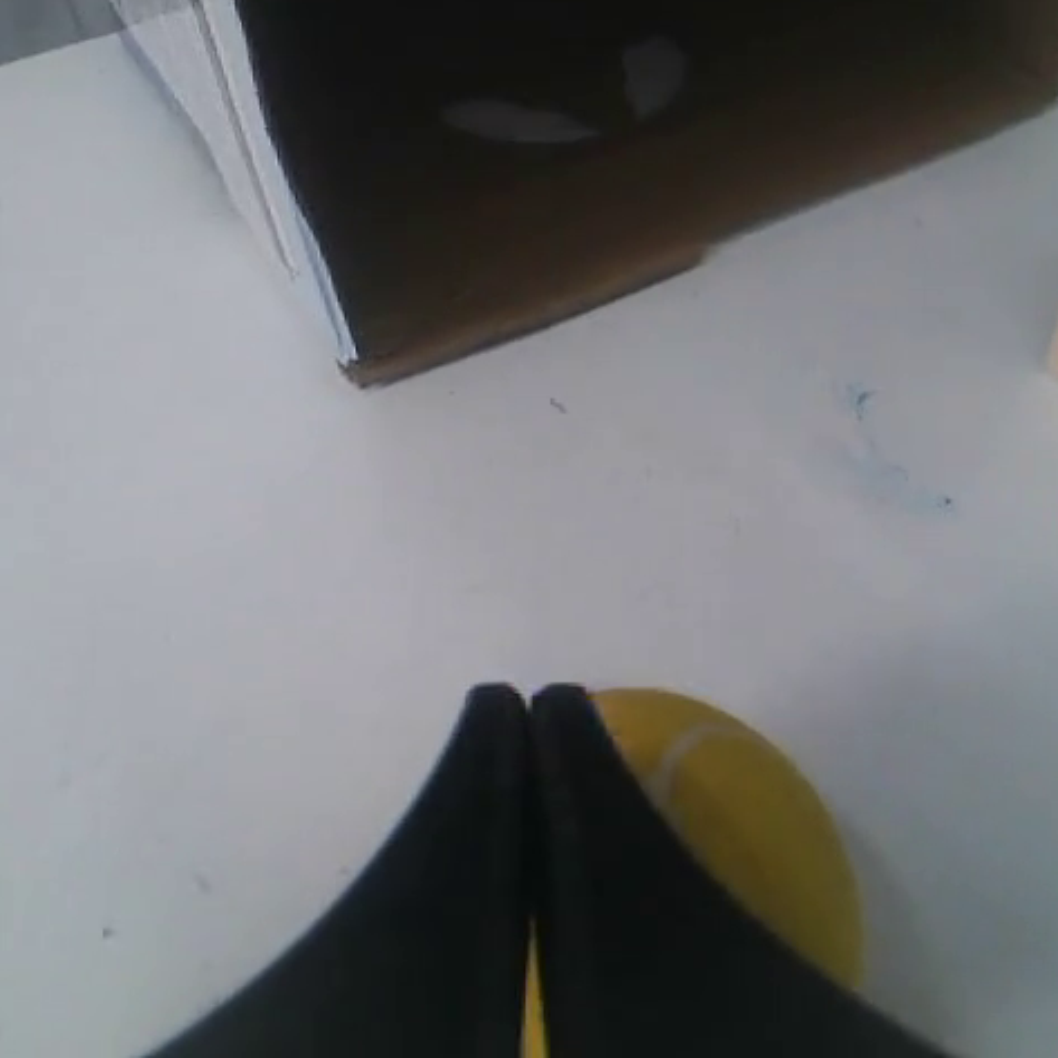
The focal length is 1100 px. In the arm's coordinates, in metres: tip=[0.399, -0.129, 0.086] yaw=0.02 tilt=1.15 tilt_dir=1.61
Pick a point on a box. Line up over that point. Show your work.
Box: pixel (477, 162)
Going straight down, the gripper lands at: (542, 1033)
Error right in the picture ≈ -0.016 m
Error up in the picture ≈ 0.255 m
Picture right, in the arm's axes = (cos(yaw), sin(yaw)) = (cos(0.02), sin(0.02)) = (1.000, 0.020)
Picture up, in the arm's axes = (-sin(yaw), cos(yaw)) = (-0.020, 1.000)
Move = error right × picture right + error up × picture up = -0.016 × (1.000, 0.020) + 0.255 × (-0.020, 1.000) = (-0.021, 0.255) m
Target = tip + move = (0.399, -0.129) + (-0.021, 0.255) = (0.378, 0.126) m
Distance to move = √((-0.021)² + 0.255²) = 0.256 m
Lined up before the move (within 0.02 m)? 0.256 ≥ 0.02, so no
